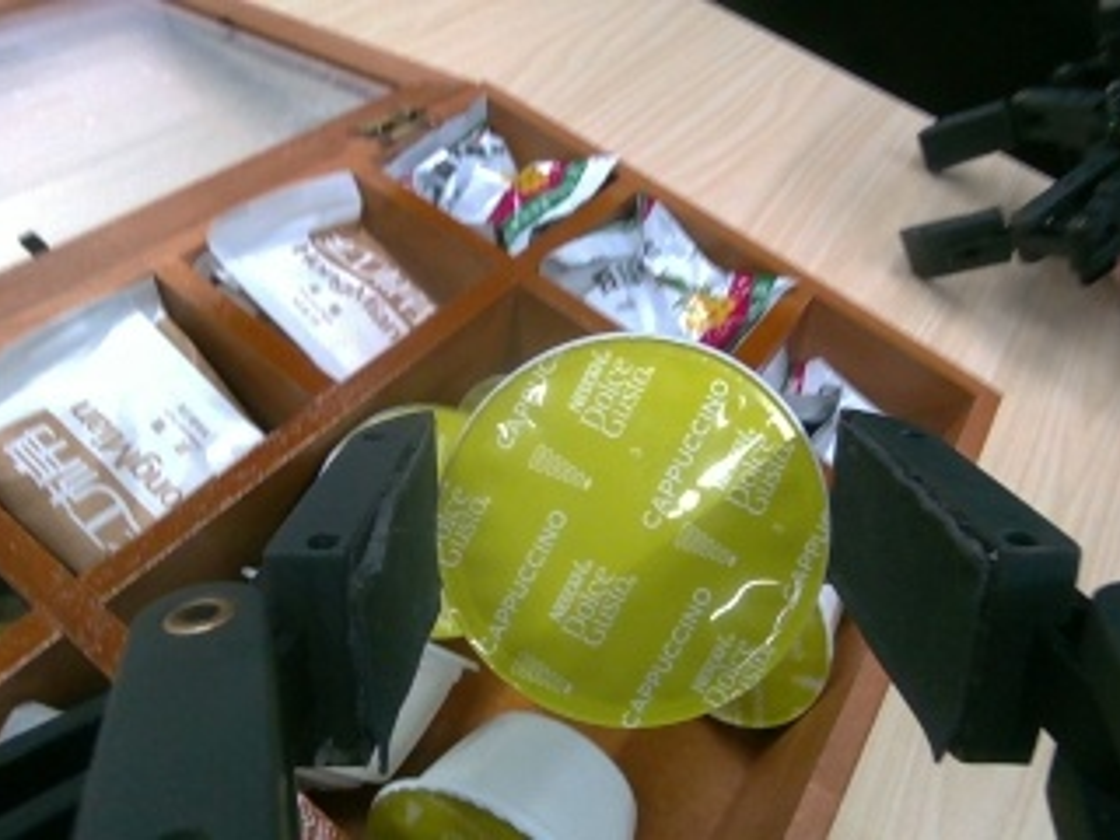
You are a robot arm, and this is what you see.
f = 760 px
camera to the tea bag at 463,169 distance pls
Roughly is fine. Approximately 24 cm
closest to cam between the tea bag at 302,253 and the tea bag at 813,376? The tea bag at 302,253
